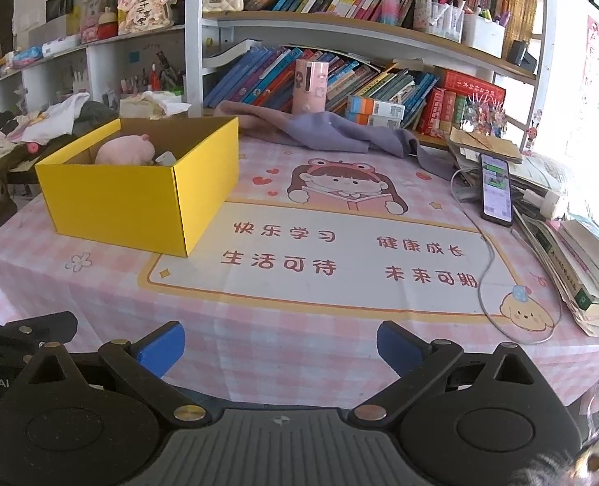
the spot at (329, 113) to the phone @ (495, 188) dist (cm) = 40.3
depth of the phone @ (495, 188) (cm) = 51.8
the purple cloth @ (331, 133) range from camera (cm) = 65.5
